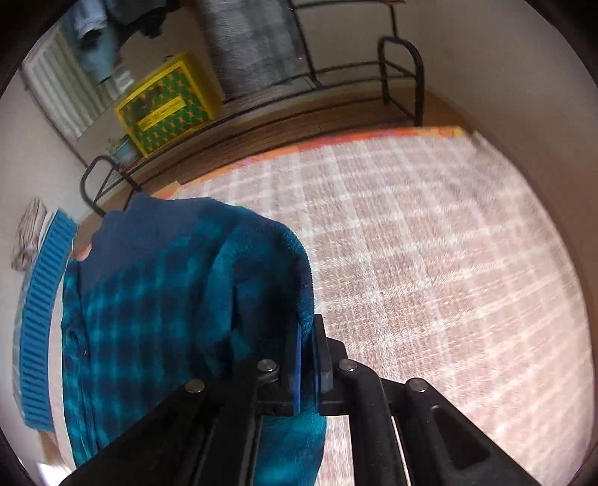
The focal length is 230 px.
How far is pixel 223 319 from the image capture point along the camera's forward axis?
0.160m

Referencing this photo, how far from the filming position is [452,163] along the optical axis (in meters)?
0.232

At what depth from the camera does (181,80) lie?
0.491 meters

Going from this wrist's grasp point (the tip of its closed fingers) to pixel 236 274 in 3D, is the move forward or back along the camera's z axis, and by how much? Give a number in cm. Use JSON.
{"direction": "forward", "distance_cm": 4.7}

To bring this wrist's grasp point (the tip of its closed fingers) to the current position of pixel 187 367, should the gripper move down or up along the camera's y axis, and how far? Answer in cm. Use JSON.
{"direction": "down", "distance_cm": 5.8}

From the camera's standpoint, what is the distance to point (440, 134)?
0.874 ft

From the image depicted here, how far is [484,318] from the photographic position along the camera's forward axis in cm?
14.4

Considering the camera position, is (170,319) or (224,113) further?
(224,113)

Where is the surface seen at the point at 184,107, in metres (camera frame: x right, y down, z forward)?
(-0.391, -0.496, 0.571)

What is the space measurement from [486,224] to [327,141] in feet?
0.769

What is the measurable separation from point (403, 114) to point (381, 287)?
0.922 m

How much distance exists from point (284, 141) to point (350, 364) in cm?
91.3

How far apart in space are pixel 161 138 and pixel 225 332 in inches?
32.80

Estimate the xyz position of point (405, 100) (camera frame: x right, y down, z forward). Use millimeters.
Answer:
(480, -723, 802)

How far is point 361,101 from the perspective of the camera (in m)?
0.861

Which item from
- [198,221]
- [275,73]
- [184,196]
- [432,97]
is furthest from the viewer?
[432,97]

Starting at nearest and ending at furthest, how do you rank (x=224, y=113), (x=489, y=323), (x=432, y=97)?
(x=489, y=323) < (x=224, y=113) < (x=432, y=97)

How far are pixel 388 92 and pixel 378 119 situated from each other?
0.727ft

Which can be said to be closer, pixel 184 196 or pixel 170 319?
pixel 170 319

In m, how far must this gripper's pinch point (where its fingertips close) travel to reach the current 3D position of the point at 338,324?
0.058

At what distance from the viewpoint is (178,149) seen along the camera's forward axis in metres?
1.093

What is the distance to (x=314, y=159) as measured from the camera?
0.927ft

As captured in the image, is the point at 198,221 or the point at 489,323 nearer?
the point at 489,323

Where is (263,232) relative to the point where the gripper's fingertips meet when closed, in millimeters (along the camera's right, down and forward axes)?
(-31, -55, 46)

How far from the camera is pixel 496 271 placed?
0.159 m

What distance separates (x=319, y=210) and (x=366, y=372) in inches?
7.46

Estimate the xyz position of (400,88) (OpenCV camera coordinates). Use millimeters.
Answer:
(508, -870, 868)
